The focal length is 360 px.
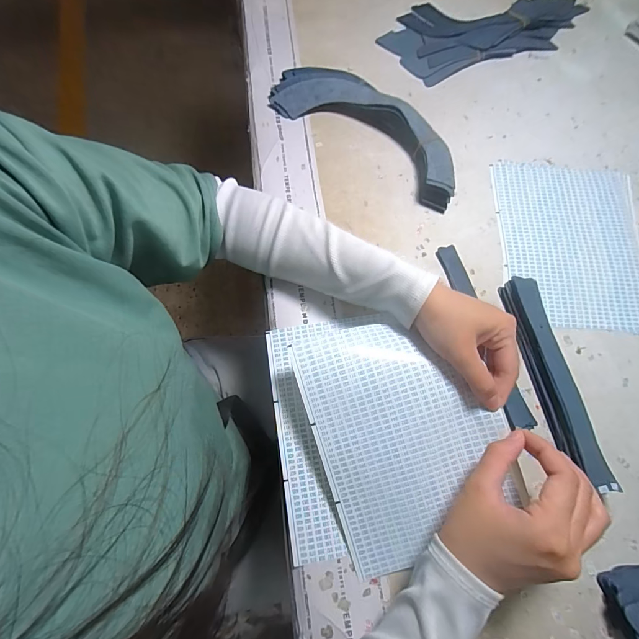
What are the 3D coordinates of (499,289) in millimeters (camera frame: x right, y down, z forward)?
(189, -31, 375)

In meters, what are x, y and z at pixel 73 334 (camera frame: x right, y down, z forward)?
(-0.126, 0.008, 0.184)

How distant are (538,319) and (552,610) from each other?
0.797 ft

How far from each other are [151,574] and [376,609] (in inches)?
7.63

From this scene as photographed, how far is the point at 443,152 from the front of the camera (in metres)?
0.393

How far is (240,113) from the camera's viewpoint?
68.58 inches

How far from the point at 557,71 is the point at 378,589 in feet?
2.124

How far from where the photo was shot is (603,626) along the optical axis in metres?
0.286

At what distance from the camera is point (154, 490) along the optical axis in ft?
0.660

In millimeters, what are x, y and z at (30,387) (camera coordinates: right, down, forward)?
(-130, 31, 162)

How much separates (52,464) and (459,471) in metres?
0.275

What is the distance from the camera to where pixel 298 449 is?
322 millimetres

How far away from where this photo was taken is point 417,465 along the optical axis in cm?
29.0

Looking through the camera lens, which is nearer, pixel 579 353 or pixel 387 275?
pixel 387 275

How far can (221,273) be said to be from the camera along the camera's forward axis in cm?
129.3

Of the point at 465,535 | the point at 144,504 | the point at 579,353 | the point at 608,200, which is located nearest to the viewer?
the point at 144,504

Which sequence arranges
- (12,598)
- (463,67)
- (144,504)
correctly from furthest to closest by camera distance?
(463,67)
(144,504)
(12,598)

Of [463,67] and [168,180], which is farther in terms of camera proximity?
[463,67]

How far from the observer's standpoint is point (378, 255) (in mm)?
302

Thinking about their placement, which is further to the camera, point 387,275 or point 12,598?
point 387,275

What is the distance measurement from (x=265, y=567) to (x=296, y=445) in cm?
26.5

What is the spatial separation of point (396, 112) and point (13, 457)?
44.3 cm

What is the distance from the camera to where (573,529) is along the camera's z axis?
8.43 inches
